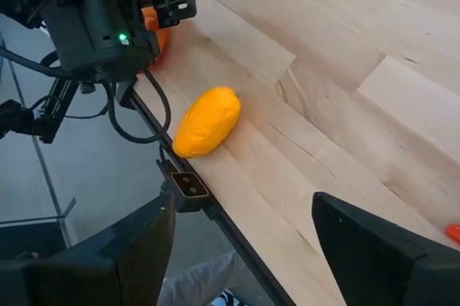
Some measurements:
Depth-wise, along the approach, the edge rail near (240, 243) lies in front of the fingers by 17.9 centimeters.
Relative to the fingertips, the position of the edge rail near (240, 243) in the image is lower.
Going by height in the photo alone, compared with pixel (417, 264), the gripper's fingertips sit higher.
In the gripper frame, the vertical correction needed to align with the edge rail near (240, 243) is 16.2 centimeters down.
